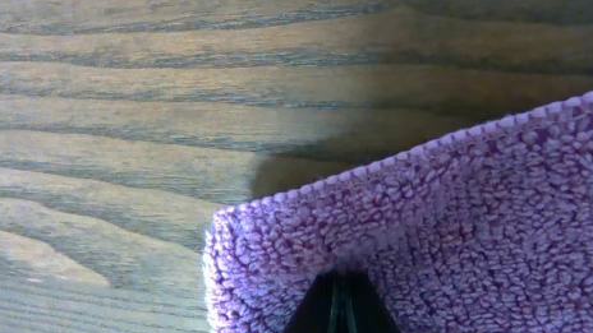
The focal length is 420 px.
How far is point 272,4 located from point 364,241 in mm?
54

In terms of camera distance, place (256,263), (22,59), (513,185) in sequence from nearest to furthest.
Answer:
(513,185) → (256,263) → (22,59)

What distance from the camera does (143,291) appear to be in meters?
0.121

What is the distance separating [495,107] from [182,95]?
71 millimetres

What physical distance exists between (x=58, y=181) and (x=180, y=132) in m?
0.046

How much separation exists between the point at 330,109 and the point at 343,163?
0.040 ft

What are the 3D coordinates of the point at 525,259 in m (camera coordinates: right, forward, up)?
(0.043, 0.075, -0.018)

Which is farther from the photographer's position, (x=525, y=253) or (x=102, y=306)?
(x=102, y=306)

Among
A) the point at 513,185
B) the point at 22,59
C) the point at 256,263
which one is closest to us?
the point at 513,185

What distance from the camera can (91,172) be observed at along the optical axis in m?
0.120

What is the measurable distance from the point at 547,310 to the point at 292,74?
70 millimetres

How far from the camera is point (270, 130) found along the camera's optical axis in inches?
3.77

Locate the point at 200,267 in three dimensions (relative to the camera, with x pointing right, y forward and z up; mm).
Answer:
(-25, 112, -26)

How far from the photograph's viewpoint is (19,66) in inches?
4.85

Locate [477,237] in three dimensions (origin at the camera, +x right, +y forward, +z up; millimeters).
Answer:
(35, 77, -14)

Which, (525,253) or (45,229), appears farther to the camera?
(45,229)

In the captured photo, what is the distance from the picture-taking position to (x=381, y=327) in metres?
0.067

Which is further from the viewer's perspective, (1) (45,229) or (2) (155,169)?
(1) (45,229)

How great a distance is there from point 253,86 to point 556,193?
0.066 meters

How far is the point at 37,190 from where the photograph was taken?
13.0cm

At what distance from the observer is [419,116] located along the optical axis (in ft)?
0.267

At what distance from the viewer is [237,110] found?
9.8 cm

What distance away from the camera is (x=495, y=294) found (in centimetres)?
7.8
